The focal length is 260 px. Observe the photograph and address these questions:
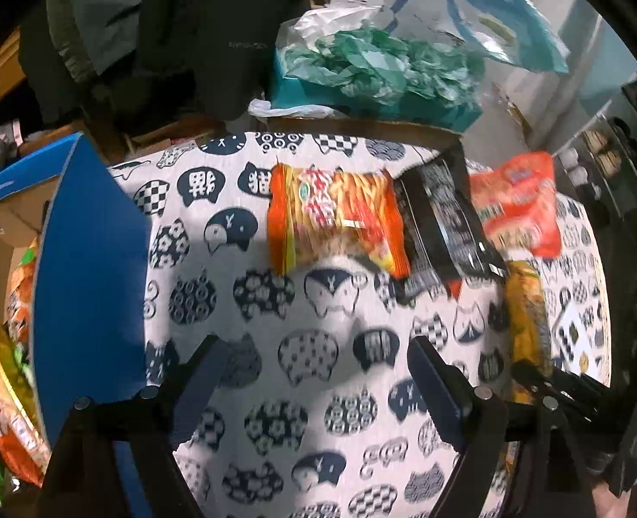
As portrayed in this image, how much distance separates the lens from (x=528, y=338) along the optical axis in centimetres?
17.1

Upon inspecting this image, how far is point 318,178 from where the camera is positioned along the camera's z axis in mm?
158

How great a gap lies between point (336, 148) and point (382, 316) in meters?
0.144

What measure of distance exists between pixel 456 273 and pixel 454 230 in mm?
27

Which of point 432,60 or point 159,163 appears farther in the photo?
point 432,60

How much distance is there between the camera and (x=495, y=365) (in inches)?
7.89

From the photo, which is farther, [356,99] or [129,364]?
[356,99]

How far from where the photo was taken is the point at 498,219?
167 mm

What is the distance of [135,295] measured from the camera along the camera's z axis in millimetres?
147

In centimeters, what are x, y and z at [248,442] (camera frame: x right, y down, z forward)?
(-4.4, 11.5, 13.2)

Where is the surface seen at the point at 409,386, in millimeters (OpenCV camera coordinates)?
(71, 98, 179)

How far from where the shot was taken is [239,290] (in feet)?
0.538

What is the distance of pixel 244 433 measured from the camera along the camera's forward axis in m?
0.134

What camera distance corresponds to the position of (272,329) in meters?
0.163

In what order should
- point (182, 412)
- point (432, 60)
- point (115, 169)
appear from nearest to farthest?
point (182, 412) → point (115, 169) → point (432, 60)

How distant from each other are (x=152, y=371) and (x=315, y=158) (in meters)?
0.208

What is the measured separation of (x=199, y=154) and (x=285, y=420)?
206 mm

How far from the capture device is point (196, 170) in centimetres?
18.4

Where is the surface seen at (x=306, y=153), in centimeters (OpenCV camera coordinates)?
(-1.0, -8.8, 20.7)

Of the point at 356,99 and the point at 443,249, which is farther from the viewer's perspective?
the point at 356,99

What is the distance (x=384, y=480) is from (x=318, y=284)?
166mm

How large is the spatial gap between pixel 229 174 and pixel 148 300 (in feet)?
0.372

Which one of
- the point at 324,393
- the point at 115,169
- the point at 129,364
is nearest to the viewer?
the point at 129,364
